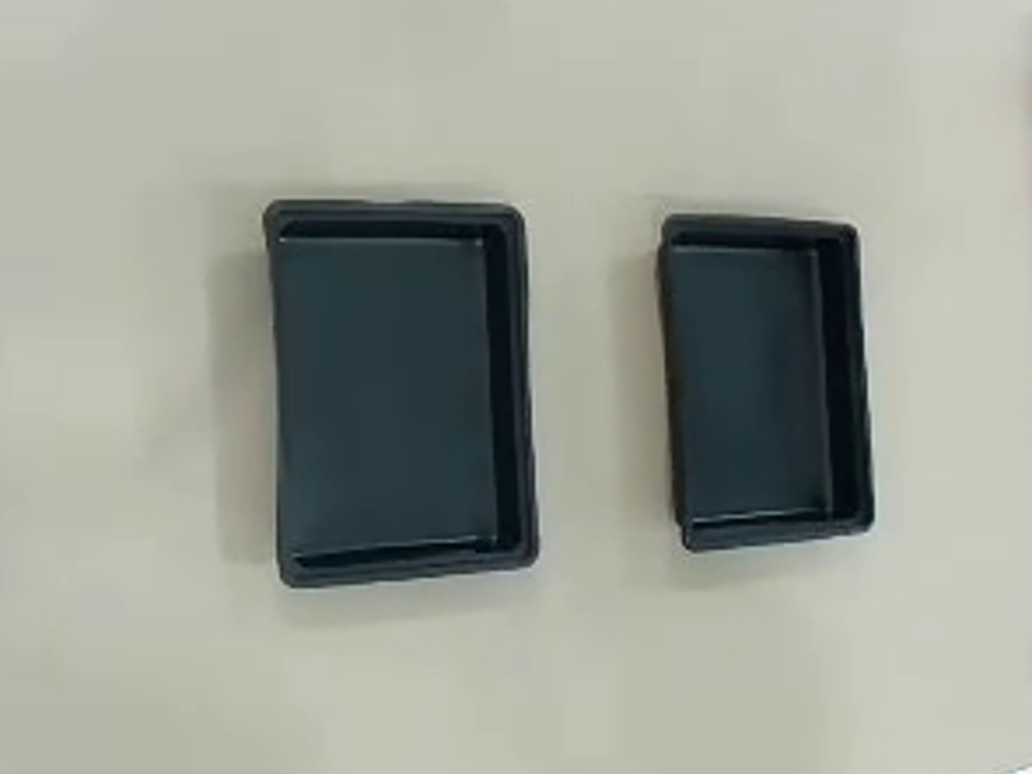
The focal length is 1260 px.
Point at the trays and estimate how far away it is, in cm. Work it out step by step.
Position in the image: (400, 390)
Endpoints: (396, 204), (408, 579)
Apparent size = √((408 - 396)² + (579 - 204)²) = 375 px
True size ≈ 19.1 cm
Depth = focal length × true size / apparent size = 1260 × 19.1 / 375 = 64.2 cm
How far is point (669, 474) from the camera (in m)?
0.725
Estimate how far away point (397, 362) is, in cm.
65.1
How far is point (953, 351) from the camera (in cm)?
81.3
